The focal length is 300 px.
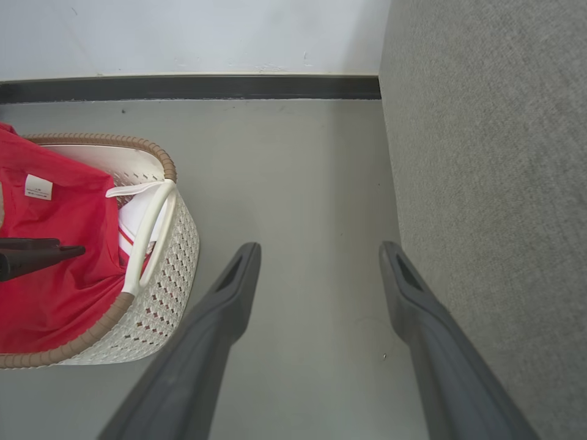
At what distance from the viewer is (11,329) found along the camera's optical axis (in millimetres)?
318

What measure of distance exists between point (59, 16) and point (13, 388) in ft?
1.84

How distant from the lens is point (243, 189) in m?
0.49

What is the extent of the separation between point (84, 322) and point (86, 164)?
190 mm

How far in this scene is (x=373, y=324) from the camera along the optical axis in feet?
1.17

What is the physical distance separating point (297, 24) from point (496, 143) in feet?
1.47

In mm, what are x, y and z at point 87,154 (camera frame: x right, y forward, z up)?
(-237, 377, 75)

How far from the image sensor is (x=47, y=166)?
364 millimetres

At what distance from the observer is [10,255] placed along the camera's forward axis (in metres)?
0.27

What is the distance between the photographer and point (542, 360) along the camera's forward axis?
0.10 m

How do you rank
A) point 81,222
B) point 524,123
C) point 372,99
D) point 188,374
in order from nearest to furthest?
point 188,374 → point 524,123 → point 81,222 → point 372,99

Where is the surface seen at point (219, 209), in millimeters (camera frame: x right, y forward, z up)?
(-111, 477, 15)

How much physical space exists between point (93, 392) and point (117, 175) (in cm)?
26.1

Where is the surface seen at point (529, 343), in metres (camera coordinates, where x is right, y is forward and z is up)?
(0.094, 0.104, -0.049)

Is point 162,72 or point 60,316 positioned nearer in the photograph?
point 60,316

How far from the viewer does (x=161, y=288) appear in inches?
11.67

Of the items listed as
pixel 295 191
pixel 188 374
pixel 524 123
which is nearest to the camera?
pixel 188 374

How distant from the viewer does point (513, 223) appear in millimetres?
121

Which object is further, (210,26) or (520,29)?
(210,26)

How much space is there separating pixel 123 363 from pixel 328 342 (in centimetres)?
25.0

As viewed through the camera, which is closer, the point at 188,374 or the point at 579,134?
the point at 188,374

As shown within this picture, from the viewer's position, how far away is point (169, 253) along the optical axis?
309 mm

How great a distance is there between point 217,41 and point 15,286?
448 mm
